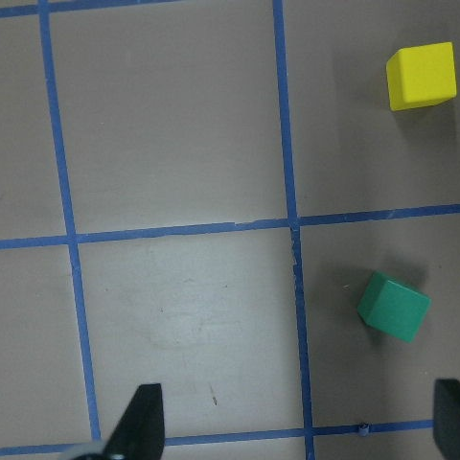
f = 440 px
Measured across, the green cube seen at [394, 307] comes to 2.6 inches.
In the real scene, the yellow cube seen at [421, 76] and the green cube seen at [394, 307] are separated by 8.7 inches, point to point.
